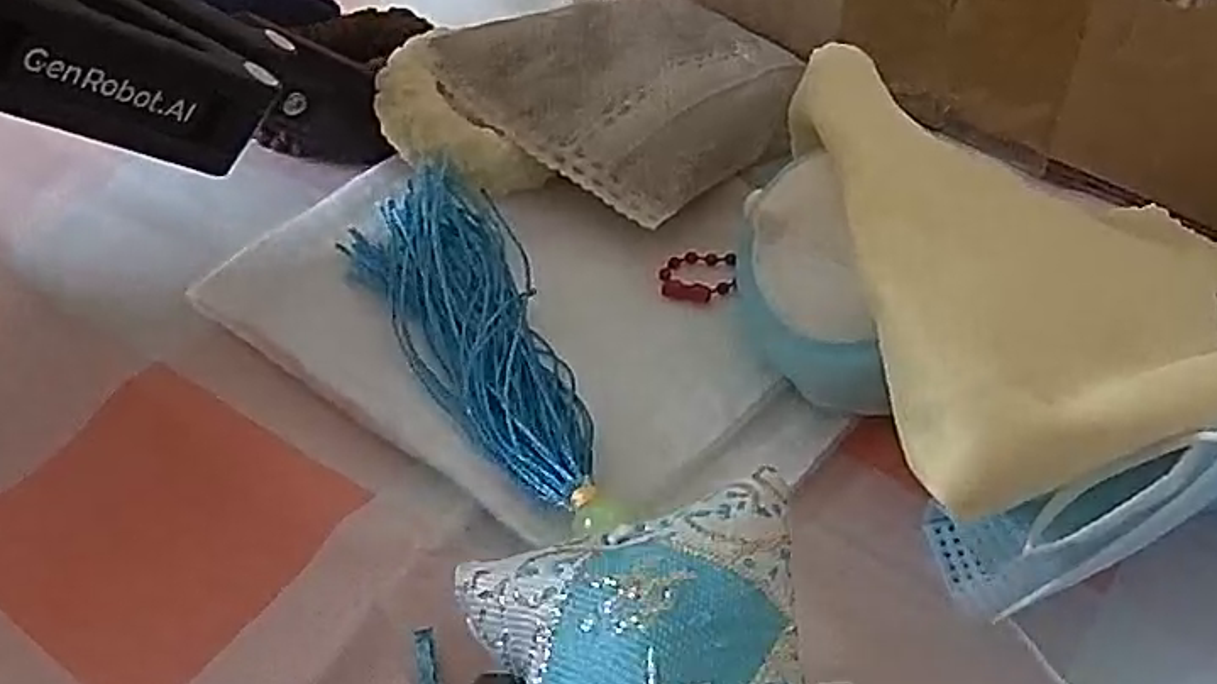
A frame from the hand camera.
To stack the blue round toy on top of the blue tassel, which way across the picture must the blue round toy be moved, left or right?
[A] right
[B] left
[B] left
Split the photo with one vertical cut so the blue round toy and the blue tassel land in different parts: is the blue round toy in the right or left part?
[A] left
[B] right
[B] right
